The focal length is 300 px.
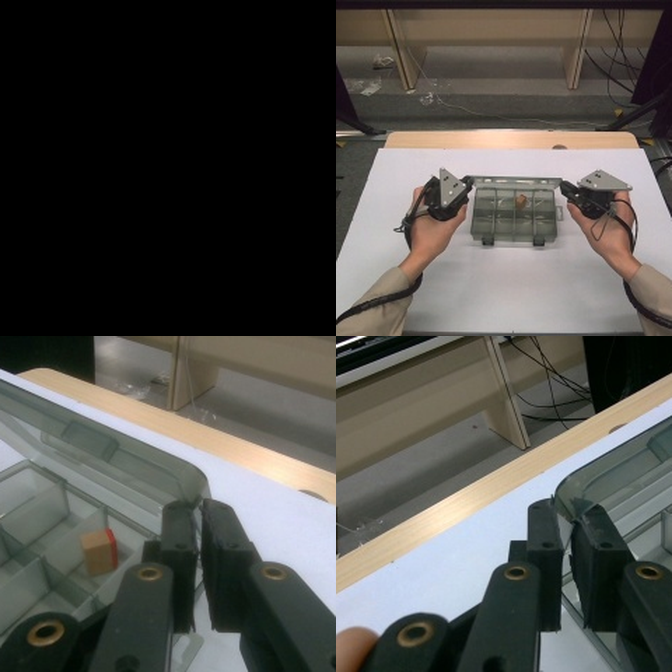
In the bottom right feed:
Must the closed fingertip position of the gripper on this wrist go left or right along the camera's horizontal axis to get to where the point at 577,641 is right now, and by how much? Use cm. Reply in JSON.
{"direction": "right", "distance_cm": 2.8}

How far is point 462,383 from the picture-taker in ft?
5.088

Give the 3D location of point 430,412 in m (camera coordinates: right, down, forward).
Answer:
(-0.361, -0.457, 1.558)

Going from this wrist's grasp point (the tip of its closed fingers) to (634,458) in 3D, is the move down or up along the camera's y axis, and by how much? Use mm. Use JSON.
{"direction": "up", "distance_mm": 21}

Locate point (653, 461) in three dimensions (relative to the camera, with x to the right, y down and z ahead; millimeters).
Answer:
(50, -14, 96)

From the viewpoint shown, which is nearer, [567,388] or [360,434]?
[360,434]

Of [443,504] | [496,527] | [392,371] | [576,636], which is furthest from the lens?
[392,371]

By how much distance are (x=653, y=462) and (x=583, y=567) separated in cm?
4.4

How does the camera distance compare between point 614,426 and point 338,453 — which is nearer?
point 614,426

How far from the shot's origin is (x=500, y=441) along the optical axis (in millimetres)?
2052

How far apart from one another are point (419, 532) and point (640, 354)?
1217 millimetres

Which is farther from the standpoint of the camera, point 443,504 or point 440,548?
point 443,504

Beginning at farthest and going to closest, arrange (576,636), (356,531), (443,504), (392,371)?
(356,531)
(392,371)
(443,504)
(576,636)

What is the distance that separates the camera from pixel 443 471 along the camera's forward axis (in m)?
1.992

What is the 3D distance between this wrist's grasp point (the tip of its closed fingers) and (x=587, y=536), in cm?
3.0

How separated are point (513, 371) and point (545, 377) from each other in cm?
20.6

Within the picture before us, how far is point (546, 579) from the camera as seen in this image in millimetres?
78

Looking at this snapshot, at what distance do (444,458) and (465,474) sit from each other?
13.54 inches

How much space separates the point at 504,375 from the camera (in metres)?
1.583

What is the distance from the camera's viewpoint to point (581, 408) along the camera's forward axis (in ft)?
6.539

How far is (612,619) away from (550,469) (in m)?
0.312

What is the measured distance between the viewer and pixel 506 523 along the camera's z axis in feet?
1.081

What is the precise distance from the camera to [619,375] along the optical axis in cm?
135.4

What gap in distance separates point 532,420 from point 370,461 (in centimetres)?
106.9

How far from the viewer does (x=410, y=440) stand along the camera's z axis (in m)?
1.585

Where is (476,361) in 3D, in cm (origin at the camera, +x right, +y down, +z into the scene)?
(-13.2, -70.7, 152.5)

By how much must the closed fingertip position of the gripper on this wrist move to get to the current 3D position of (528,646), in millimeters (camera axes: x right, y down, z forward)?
(-19, 17, -60)
